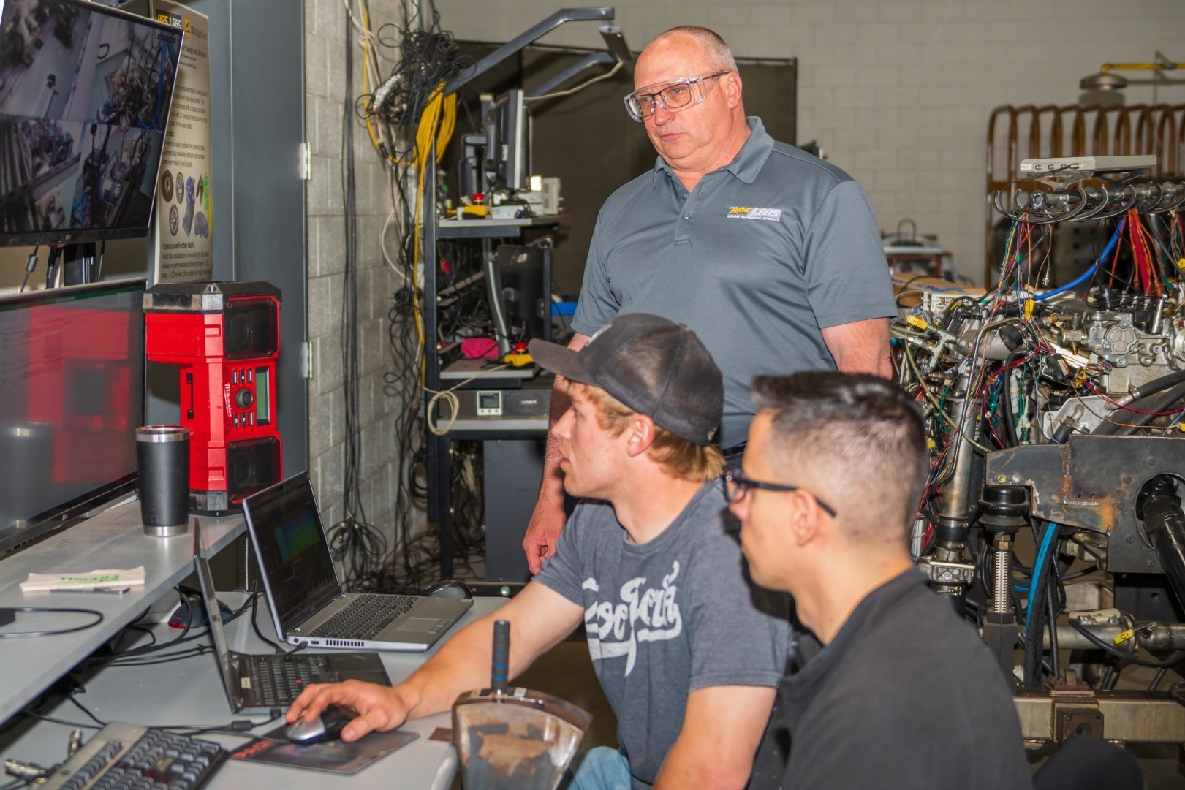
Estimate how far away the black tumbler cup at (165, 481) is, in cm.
247.1
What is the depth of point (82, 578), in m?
2.13
